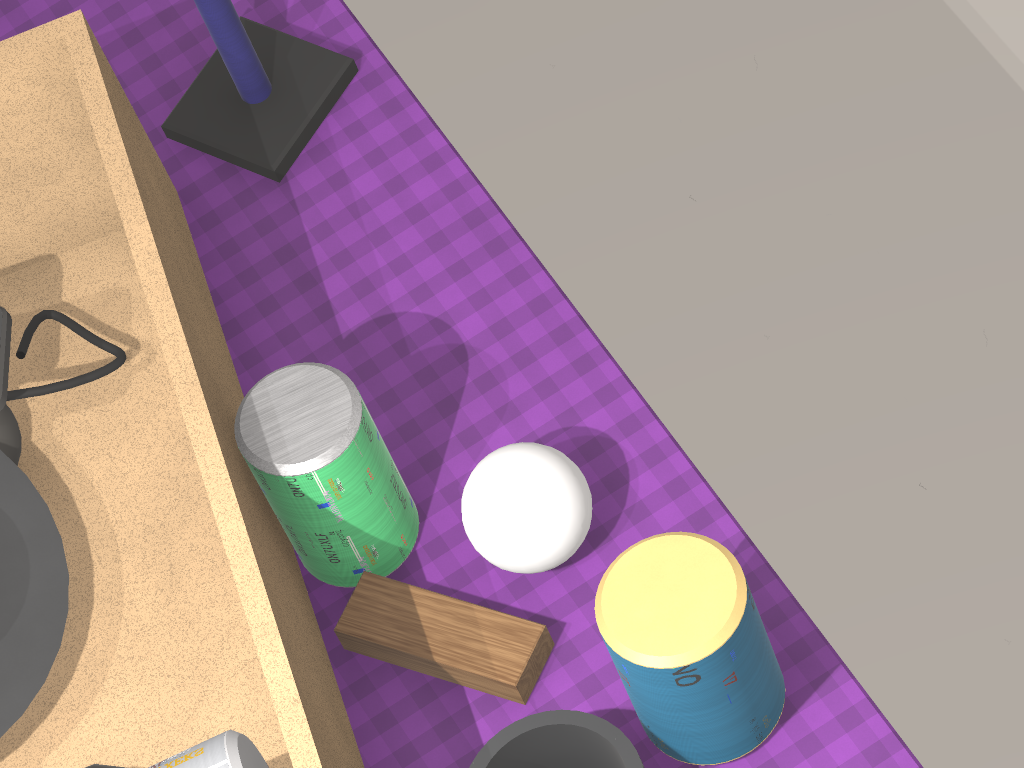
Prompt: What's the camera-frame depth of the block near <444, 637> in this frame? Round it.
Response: 2.1 m.

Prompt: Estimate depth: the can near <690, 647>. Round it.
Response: 2.0 m.

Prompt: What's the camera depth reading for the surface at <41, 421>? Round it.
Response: 2.3 m.

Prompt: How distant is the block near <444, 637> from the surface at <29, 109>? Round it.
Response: 0.4 m.

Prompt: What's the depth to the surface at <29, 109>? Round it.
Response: 2.2 m.

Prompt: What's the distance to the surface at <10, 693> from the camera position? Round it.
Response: 2.1 m.

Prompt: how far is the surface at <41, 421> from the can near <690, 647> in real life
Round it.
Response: 0.5 m.

